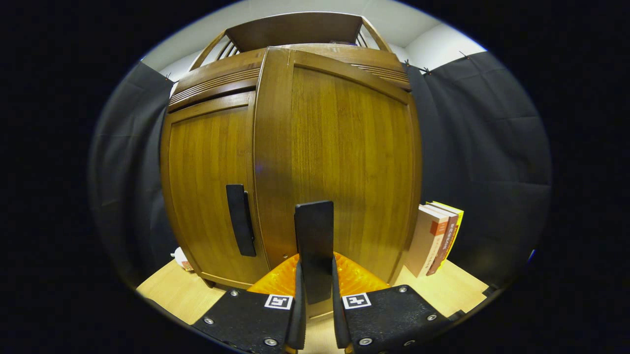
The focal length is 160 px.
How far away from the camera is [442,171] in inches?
26.62

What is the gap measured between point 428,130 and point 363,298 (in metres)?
0.94

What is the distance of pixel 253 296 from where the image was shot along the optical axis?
0.222 ft

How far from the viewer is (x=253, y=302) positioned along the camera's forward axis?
0.203 ft

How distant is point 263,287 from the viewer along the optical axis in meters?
0.08

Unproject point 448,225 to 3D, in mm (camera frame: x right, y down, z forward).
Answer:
(258, 71, 218)

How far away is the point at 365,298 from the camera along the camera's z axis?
63 mm

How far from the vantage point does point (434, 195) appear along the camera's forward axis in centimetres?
70.0

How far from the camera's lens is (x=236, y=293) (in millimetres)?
67

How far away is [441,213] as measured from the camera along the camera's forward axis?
22.7 centimetres

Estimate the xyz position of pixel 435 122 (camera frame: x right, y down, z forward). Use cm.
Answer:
(69.7, -44.6, 62.9)

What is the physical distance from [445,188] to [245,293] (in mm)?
1019

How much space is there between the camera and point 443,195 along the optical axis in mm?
699

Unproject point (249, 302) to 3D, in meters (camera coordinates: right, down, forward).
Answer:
(-0.032, 0.066, 0.061)

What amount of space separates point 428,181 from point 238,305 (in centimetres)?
91.9

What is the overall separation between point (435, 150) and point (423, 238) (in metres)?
0.70
